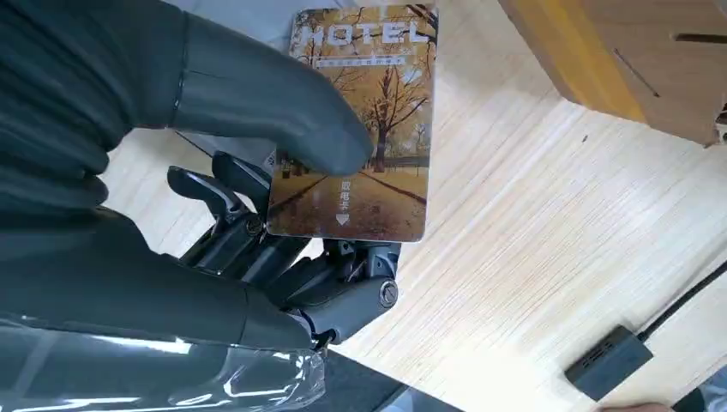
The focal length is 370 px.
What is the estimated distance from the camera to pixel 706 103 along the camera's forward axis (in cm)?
12.5

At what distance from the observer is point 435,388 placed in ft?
1.012

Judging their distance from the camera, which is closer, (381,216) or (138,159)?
(381,216)

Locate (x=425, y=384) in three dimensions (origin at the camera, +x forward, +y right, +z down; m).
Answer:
(0.303, 0.051, 0.144)

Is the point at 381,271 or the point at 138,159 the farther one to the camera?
the point at 138,159

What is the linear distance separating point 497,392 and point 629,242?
0.559 feet

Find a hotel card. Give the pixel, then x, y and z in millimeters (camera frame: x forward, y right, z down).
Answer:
(396,133), at (119, 10, -24)

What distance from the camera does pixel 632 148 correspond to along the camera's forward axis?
251mm

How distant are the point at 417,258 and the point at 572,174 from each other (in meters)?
0.119

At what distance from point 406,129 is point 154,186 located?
14.7 centimetres

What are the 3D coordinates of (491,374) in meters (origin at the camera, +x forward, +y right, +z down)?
(0.319, 0.110, 0.144)

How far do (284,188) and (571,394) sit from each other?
0.375 meters

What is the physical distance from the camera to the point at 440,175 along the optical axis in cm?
22.2

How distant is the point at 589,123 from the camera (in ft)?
0.770

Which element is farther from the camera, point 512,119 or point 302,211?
point 512,119

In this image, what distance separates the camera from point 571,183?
251 mm

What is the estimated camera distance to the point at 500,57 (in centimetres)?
20.2

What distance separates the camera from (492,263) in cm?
26.6
